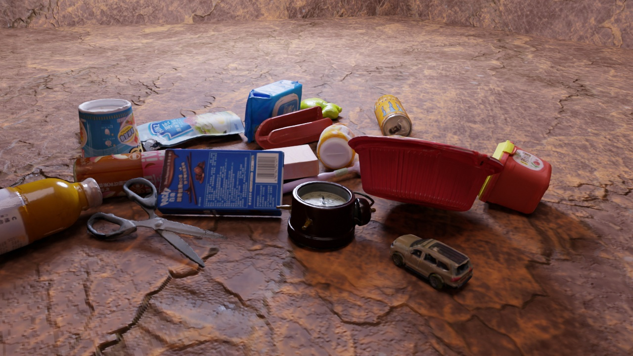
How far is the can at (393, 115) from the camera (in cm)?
89.7
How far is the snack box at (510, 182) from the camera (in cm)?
63.1
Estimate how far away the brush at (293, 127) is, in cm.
80.6
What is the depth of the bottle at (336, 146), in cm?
75.3
